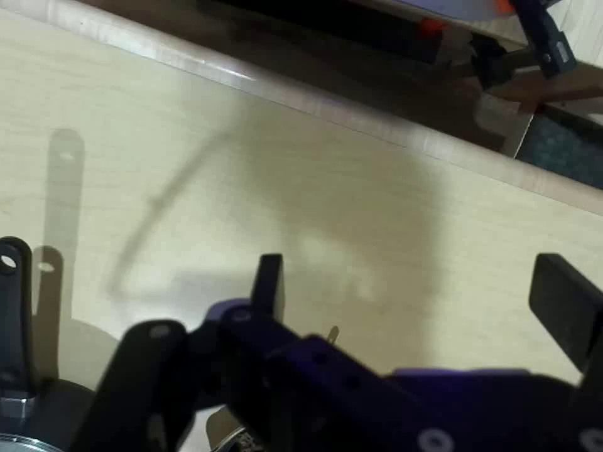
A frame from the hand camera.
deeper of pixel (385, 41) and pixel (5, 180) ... Pixel (385, 41)
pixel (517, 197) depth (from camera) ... 48.7 cm
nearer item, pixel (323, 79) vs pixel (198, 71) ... Pixel (198, 71)
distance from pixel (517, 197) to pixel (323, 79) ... 91.2 cm
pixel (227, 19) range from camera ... 124.4 cm
